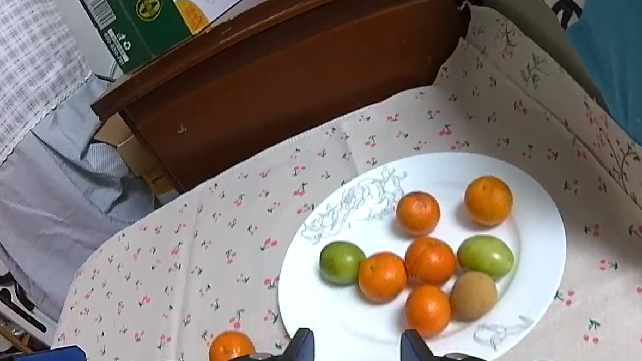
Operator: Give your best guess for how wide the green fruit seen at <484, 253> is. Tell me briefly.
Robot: Maybe 2.3 cm.
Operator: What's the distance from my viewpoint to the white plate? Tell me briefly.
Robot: Approximately 25.2 cm.
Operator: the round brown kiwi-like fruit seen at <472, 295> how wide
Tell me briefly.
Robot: Maybe 2.7 cm.
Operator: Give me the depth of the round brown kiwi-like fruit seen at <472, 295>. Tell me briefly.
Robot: The camera is 21.8 cm from the round brown kiwi-like fruit seen at <472, 295>.
